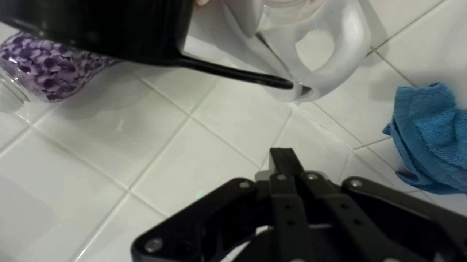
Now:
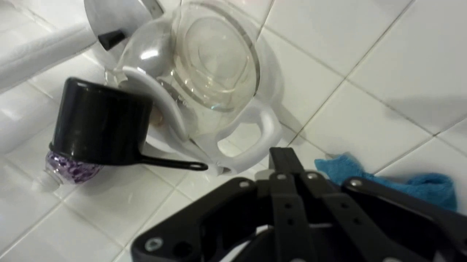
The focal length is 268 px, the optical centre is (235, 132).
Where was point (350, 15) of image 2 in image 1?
out of view
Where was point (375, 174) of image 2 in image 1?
out of view
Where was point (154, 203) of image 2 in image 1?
[163, 134]
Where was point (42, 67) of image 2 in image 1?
out of view
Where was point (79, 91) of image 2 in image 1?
out of view
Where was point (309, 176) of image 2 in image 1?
on the gripper
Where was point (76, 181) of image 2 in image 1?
[49, 98]
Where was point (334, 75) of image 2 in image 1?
out of view
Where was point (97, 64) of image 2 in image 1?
out of view
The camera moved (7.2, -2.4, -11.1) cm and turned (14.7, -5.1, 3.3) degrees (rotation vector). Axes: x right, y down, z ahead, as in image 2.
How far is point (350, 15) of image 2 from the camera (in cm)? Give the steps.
Match in image 1: out of view, so can't triangulate
Estimated depth ≈ 25.1 cm
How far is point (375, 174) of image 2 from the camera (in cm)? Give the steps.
Match in image 1: out of view, so can't triangulate
Estimated depth ≈ 35.3 cm
